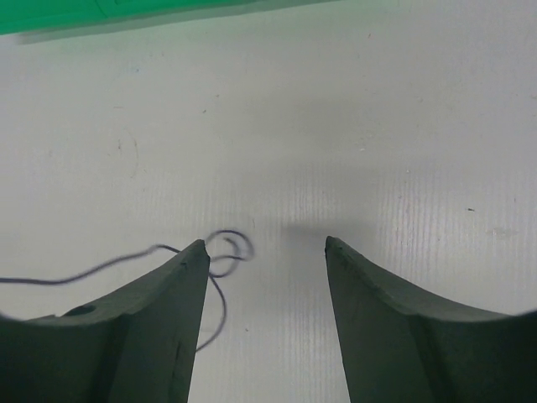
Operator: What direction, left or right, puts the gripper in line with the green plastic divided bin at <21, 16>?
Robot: left
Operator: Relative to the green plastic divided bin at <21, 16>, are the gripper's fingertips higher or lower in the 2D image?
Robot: lower
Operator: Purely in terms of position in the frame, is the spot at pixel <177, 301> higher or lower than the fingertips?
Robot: lower
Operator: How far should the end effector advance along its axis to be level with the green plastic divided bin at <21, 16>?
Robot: 0.224m
